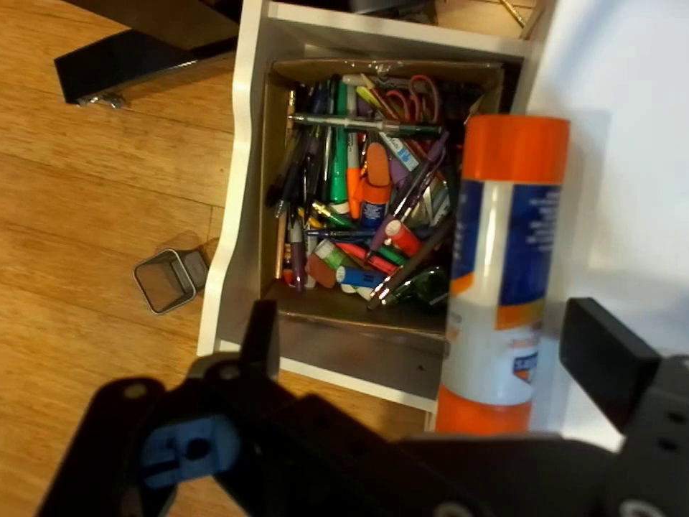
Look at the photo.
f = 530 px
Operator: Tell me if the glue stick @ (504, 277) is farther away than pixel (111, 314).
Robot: no
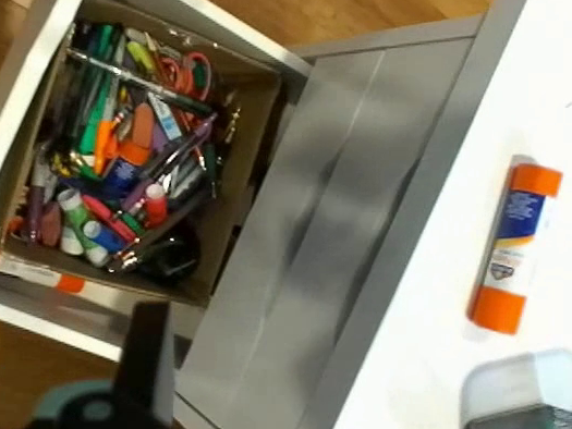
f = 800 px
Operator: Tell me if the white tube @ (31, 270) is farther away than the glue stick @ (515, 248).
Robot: yes
